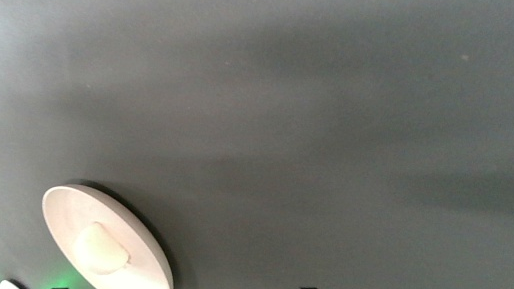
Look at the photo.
Q1. If the bun at (101,249) had to go to where the plate at (143,276) is, what would the move be in the camera's left/right, up/down and forward/back directions? Report lengths in millimeters.
A1. right 44, down 39 and forward 27

Q2. Is the bun too wide for a parallel gripper with a 30 mm stroke?
A2. yep

